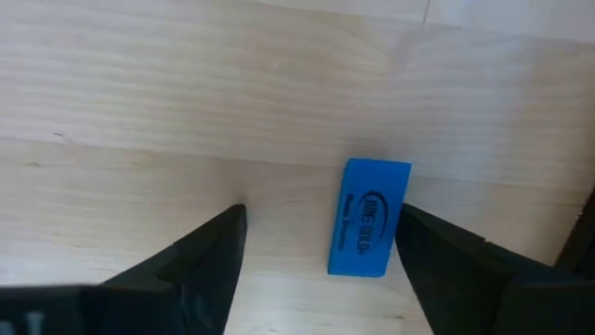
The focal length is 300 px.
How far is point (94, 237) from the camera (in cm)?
10.8
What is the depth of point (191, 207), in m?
0.104
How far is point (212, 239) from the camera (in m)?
0.074
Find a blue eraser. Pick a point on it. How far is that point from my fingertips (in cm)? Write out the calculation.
Where the fingertips would meet: at (327, 218), depth ~ 10.9 cm
Blue eraser: at (375, 178), depth ~ 9.4 cm
Forward = object depth - fingertip depth = 9.4 - 10.9 = -1.5 cm
Right of the fingertips ~ 1.4 cm
Down from the fingertips ~ -1.5 cm
Distance = sqrt(forward**2 + right**2 + down**2) = sqrt((-1.5)**2 + 1.4**2 + (-1.5)**2) = 2.5 cm
